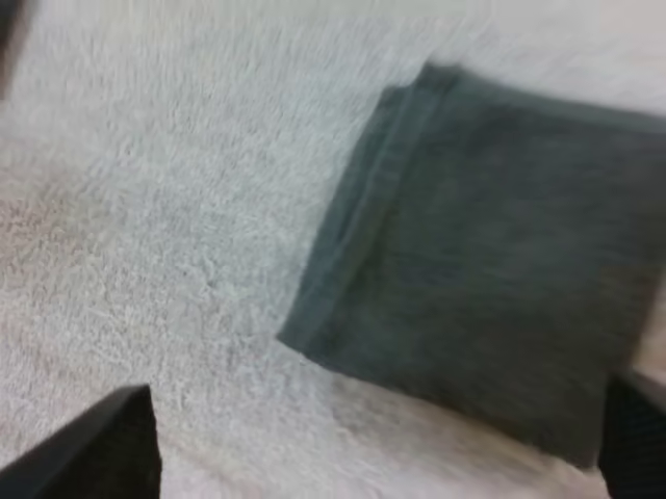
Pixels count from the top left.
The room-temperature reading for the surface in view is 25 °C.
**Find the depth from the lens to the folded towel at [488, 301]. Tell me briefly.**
The folded towel at [488, 301] sits about 28.0 cm away.

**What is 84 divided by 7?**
84 divided by 7 is 12.

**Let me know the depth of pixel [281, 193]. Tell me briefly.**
It's 31.5 cm away.

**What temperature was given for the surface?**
25 °C

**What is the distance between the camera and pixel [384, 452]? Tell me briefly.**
Pixel [384, 452] sits about 28.8 cm away.

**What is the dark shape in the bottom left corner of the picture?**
It looks like one of the gripper's own finger tips.

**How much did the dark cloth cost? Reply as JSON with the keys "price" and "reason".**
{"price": null, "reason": "The cost of the cloth can't be told from a photo."}

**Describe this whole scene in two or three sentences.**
A dark grey-green piece of cloth, roughly square, lies on a pale, speckled, fabric-like surface. Dark, blurry gripper tips show at the lower left and lower right corners. The image is soft and somewhat out of focus.

